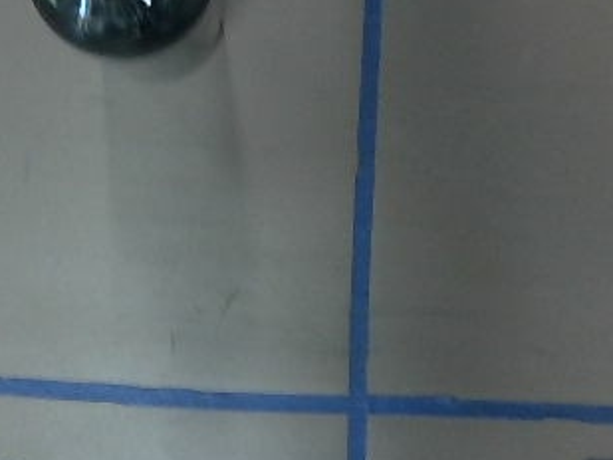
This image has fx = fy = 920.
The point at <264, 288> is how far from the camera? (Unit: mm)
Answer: about 490 mm
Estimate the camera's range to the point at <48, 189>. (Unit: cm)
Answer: about 47.7 cm
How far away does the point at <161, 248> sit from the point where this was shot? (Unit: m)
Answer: about 0.484 m
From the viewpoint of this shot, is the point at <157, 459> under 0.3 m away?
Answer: no
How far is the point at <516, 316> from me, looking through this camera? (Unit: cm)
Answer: about 50.1 cm
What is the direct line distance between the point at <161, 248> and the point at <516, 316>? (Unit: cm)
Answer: about 19.1 cm
